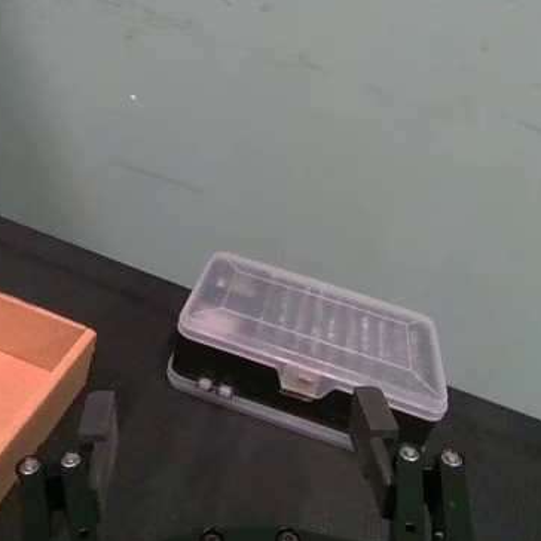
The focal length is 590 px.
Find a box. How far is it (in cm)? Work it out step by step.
Pixel: (278, 344)
Edge pixels: (182, 315), (446, 401)
Span in pixels = sqrt((446 - 182)^2 + (401 - 315)^2) = 278 px
Physical span ≈ 15.4 cm
Distance = focal length * physical span / span in pixels = 590 * 15.4 / 278 = 32.7 cm
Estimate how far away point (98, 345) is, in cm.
37.4
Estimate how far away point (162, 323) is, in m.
0.405
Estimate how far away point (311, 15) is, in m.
0.593
